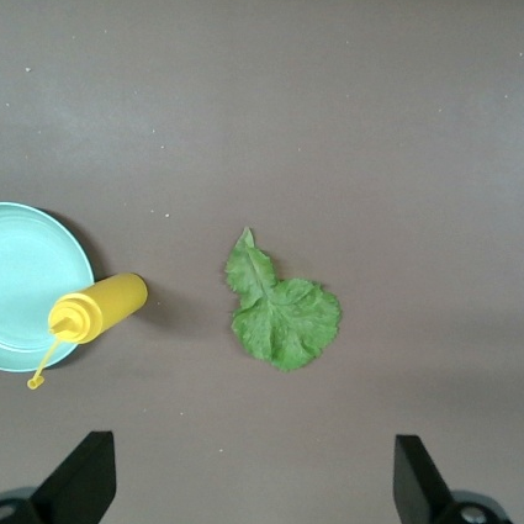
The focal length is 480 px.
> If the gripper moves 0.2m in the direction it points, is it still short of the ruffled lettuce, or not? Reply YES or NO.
YES
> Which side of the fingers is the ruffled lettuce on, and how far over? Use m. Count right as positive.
0.005
